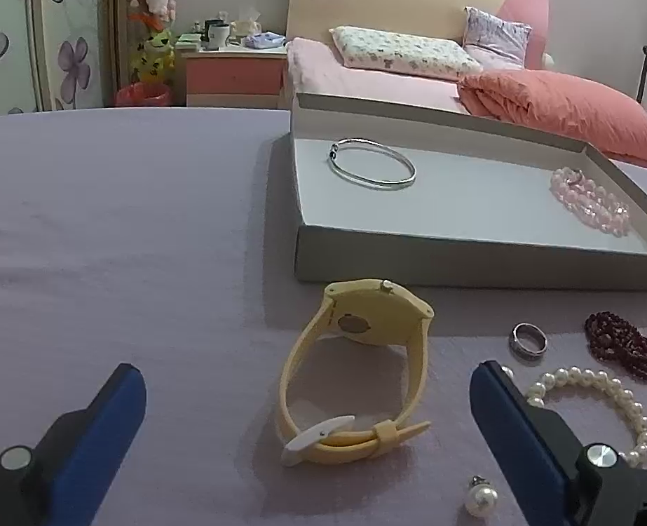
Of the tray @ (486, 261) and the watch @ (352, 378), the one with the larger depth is the tray.
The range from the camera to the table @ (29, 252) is 21.3 cm.
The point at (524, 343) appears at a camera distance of 21.0 cm.
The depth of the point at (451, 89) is 164.8 cm.
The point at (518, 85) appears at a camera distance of 117.4 cm.
